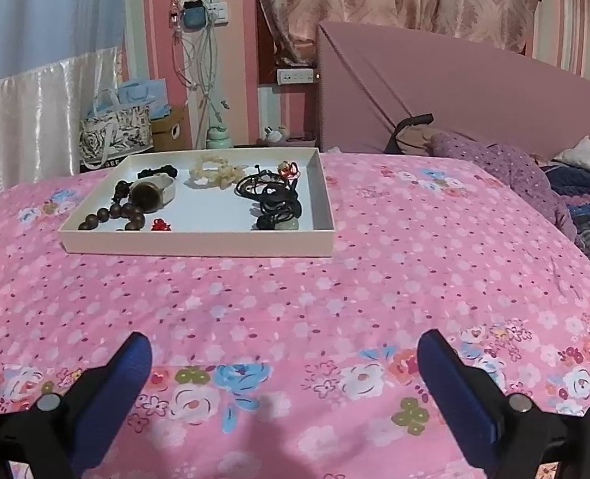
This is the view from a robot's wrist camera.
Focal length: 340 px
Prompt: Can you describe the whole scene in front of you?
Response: A bed with a pink floral cover fills most of the view, and a shallow white tray holding beads, a black cable and other small items sits on it. Behind it are a striped wall, curtains, some bags and a large mauve panel, with clothes or fabric piled at the right. Two dark gripper fingers show at the bottom corners.

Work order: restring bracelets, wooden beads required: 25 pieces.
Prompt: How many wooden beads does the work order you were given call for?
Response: The work order calls for 25 pieces.

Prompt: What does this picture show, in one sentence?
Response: It shows a gripper's view of a white tray of small items resting on a pink floral bed cover in a room with striped walls.

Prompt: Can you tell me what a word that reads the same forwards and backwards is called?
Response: It is called a palindrome.

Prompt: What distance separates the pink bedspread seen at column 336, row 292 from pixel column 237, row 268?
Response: I'd say 105 mm.

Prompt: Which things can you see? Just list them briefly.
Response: Tray, beads, black cable, bed cover, bags, curtains, gripper fingers.

